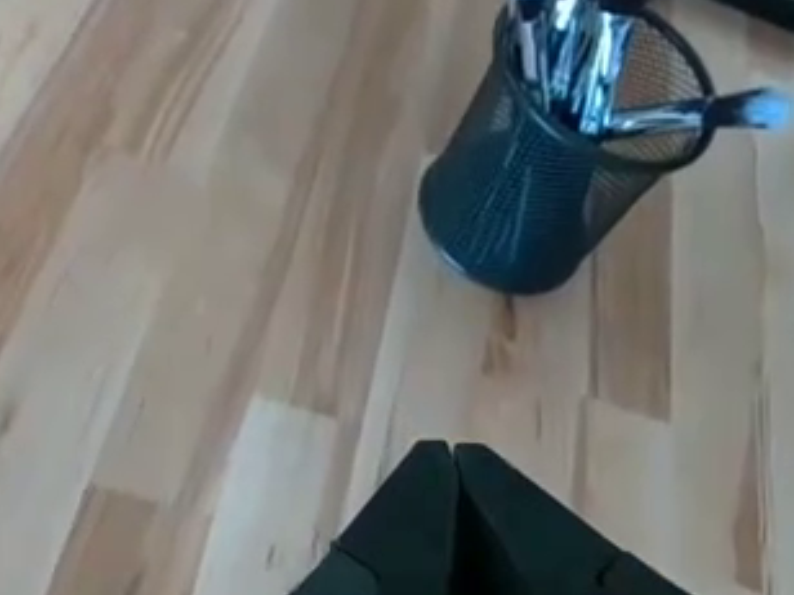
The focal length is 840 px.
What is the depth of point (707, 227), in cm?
42.6
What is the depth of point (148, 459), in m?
0.29
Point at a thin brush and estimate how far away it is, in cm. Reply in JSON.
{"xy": [756, 106], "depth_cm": 28.3}
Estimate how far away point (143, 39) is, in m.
0.38
